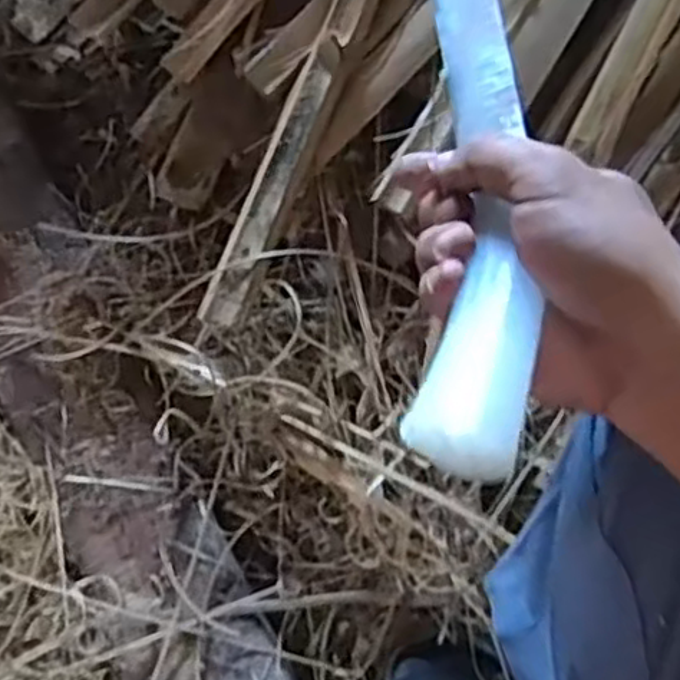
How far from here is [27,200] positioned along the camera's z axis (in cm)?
85.0

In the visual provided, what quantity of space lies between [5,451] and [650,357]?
62.6 centimetres

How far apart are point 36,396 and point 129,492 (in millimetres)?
121

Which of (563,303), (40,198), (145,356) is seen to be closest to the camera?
(563,303)

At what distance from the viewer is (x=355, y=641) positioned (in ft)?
2.39

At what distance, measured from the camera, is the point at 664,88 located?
75.9 centimetres

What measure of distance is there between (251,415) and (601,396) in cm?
46.6

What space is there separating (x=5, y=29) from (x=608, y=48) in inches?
24.09

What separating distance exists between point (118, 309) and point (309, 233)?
18.2 cm

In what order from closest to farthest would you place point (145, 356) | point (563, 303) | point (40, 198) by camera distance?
point (563, 303), point (145, 356), point (40, 198)

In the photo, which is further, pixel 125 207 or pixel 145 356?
pixel 125 207

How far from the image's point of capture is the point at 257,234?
721 millimetres

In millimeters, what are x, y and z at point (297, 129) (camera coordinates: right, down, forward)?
(-34, -173, 733)

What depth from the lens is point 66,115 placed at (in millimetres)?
899

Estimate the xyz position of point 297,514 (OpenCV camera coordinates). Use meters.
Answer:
(-0.033, 0.143, 0.736)

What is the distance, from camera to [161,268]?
818mm

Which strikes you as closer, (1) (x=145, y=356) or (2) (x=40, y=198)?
(1) (x=145, y=356)

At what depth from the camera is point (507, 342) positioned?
0.30 metres

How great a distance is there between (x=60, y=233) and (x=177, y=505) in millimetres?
284

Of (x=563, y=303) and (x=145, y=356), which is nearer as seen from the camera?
(x=563, y=303)

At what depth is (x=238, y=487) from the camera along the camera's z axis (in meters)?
0.75

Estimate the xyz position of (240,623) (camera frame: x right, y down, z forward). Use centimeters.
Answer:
(-7.6, 22.1, 70.3)

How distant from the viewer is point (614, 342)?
300mm
